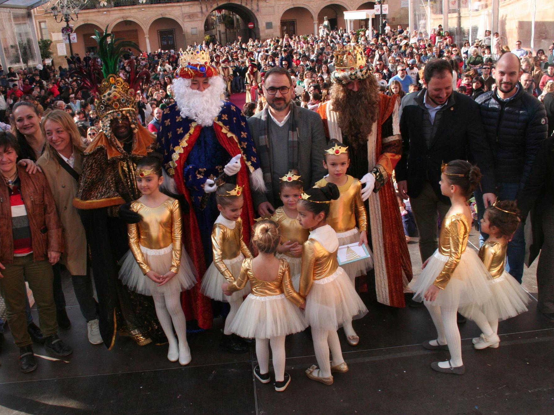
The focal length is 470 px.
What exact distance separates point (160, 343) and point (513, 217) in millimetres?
2857

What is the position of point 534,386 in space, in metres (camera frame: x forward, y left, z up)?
(3.10, -1.69, -1.17)

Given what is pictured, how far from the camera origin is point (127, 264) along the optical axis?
11.6ft

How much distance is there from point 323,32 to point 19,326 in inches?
1219

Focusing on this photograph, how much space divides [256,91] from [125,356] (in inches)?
395

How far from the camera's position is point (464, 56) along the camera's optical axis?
1838 centimetres

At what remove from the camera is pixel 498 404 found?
116 inches

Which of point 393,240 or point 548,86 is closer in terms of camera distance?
point 393,240

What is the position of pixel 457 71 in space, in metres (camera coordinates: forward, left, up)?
(11.52, -4.42, 3.33)

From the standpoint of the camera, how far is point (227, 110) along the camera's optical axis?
3.60 metres

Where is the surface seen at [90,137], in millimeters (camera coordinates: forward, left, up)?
(6133, 2477, 932)

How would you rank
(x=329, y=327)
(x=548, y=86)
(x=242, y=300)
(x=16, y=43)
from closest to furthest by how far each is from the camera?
(x=329, y=327) < (x=242, y=300) < (x=548, y=86) < (x=16, y=43)

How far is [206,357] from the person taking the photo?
11.8 ft

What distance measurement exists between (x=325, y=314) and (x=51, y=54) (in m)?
30.0

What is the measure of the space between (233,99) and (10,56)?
1008 centimetres

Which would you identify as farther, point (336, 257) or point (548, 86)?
point (548, 86)

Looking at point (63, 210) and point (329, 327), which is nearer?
point (329, 327)

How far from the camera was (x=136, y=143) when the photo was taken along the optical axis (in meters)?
3.49

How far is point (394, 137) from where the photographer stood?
150 inches

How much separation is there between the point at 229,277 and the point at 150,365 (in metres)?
1.07

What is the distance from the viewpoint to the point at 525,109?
381 cm

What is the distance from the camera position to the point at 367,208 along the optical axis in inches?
156

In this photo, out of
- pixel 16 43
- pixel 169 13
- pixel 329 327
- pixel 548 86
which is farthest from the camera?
pixel 169 13
